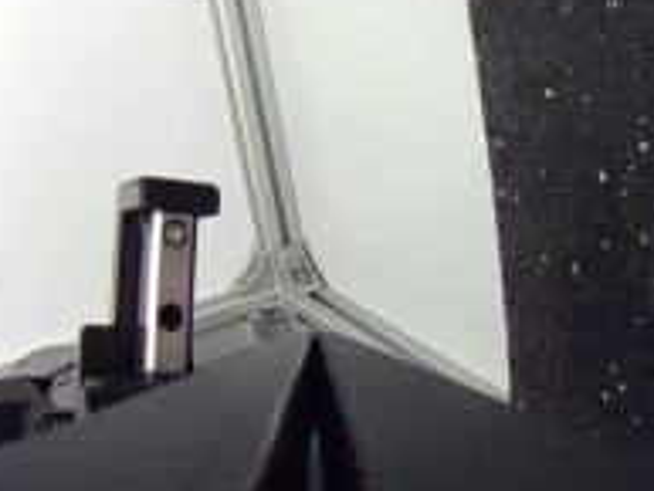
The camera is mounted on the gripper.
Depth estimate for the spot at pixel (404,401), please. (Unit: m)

From the viewpoint of this photo, the spot at pixel (404,401) is 0.078 meters away.

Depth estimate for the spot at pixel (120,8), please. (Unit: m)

From the viewpoint of this photo, the spot at pixel (120,8) is 0.713 meters away.

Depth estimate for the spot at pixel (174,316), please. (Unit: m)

From the viewpoint of this photo, the spot at pixel (174,316) is 0.180 meters away.

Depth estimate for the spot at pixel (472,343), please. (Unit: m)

From the viewpoint of this photo, the spot at pixel (472,343) is 0.574 meters away.

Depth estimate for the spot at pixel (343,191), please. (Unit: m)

From the viewpoint of this photo, the spot at pixel (343,191) is 0.687 meters away.

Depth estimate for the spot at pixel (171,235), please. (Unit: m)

From the viewpoint of this photo, the spot at pixel (171,235) is 0.180 meters away.

